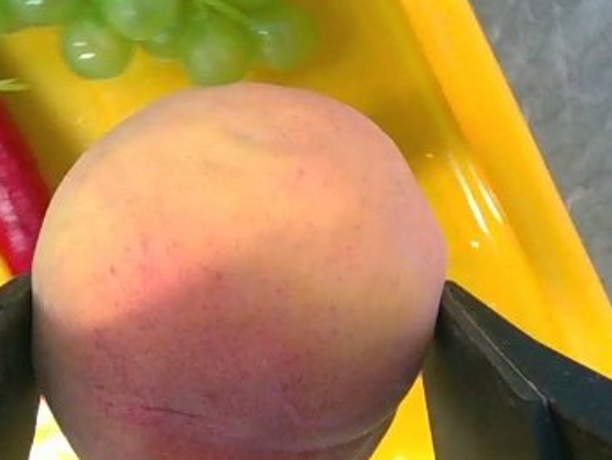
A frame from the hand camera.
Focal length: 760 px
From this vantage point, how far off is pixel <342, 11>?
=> 8.1in.
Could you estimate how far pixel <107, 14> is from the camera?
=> 7.1in.
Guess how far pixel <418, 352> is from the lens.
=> 4.9in.
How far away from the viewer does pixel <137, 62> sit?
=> 8.4in.
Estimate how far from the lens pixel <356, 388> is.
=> 4.6in.
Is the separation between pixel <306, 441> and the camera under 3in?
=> No.
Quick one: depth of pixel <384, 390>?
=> 4.8in.
